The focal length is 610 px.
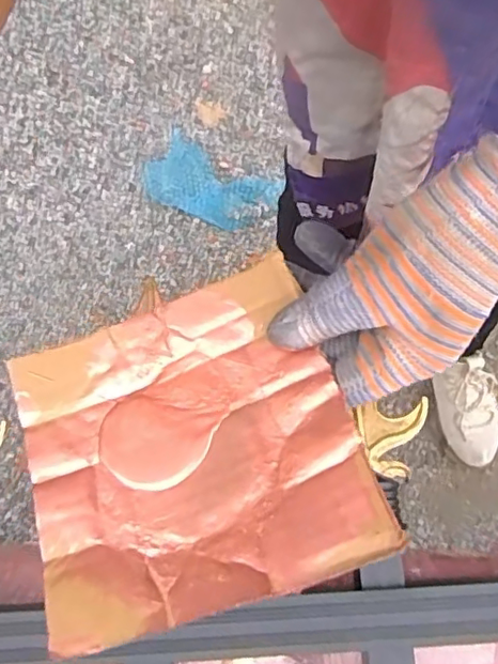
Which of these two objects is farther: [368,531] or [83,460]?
[83,460]

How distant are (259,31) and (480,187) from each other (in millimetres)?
1184

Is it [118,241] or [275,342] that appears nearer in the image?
[275,342]

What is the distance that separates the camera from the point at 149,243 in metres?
1.141

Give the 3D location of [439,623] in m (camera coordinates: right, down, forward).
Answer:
(0.107, 0.164, 0.348)

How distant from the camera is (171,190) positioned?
116.5 centimetres

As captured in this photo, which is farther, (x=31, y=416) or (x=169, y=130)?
(x=169, y=130)

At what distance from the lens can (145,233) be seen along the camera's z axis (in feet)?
3.762

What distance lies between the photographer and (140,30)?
1.279 meters

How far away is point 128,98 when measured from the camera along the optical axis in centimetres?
122.7

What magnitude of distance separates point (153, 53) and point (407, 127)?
1032mm

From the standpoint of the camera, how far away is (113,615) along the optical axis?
10.21 inches

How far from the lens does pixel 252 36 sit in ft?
4.188

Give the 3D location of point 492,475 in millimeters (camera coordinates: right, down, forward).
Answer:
(402, 237, 1025)

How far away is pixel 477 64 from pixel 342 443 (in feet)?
0.712

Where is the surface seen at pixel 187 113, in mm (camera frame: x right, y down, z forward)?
(-123, -435, 1219)

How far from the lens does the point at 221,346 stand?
31.3cm

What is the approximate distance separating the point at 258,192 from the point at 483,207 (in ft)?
3.118

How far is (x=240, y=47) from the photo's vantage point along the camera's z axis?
1.266 metres

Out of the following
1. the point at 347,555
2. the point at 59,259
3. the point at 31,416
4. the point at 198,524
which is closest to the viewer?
the point at 347,555

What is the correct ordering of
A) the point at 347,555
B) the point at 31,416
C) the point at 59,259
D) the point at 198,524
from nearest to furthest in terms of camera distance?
the point at 347,555
the point at 198,524
the point at 31,416
the point at 59,259

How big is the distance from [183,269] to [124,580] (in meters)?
0.895

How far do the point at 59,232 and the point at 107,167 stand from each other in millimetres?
162
